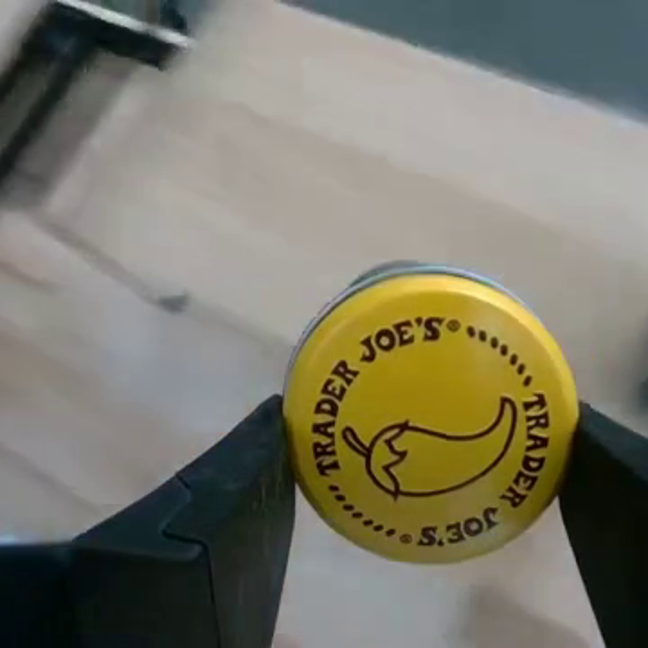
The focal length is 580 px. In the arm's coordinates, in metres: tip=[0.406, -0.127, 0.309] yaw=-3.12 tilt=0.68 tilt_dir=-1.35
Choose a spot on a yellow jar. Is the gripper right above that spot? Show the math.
Yellow jar: pixel (427, 432)
Where the gripper would land: (428, 426)
Error right in the picture ≈ 0.001 m
Error up in the picture ≈ -0.003 m
Picture right, in the arm's axes = (cos(yaw), sin(yaw)) = (cos(-3.12), sin(-3.12)) = (-1.000, -0.022)
Picture up, in the arm's axes = (-sin(yaw), cos(yaw)) = (0.022, -1.000)
Move = error right × picture right + error up × picture up = 0.001 × (-1.000, -0.022) + (-0.003) × (0.022, -1.000) = (-0.001, 0.003) m
New position = tip + move = (0.406, -0.127) + (-0.001, 0.003) = (0.405, -0.124) m
Distance to move = √((-0.001)² + 0.003²) = 0.003 m
Lined up (within 0.02 m)? 0.003 < 0.02, so yes
